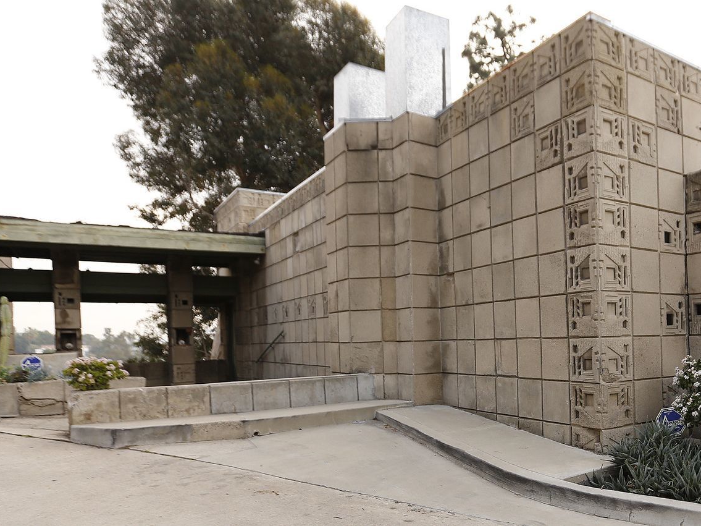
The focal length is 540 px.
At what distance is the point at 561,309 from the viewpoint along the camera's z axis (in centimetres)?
667

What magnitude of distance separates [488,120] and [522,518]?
18.3 feet

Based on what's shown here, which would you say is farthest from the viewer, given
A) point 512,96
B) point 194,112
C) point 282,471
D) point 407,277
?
point 194,112

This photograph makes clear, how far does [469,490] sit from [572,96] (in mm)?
4875

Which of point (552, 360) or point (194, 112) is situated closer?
point (552, 360)

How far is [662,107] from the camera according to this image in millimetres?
6961

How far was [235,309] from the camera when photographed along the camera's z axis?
17.9 metres

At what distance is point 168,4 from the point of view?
24776mm

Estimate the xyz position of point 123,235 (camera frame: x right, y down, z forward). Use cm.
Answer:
(-594, -73, 1468)

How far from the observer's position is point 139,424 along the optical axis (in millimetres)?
7586

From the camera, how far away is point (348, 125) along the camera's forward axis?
9.90 meters

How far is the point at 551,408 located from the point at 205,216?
73.5 feet

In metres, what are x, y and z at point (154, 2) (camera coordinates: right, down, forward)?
(-8.74, -11.66, 24.92)

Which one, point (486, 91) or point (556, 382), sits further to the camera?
point (486, 91)

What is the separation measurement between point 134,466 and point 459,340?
4882mm

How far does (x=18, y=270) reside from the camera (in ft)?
52.0

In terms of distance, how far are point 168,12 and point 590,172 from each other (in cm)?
2368

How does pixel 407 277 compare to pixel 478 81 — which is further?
pixel 478 81

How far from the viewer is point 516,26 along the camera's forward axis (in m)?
24.8

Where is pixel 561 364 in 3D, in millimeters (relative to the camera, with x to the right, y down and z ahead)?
(2651, 1272, 6611)

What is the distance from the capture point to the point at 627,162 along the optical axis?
258 inches

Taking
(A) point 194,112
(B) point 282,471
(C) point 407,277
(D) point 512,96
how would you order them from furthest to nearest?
1. (A) point 194,112
2. (C) point 407,277
3. (D) point 512,96
4. (B) point 282,471

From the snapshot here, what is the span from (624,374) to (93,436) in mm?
6810
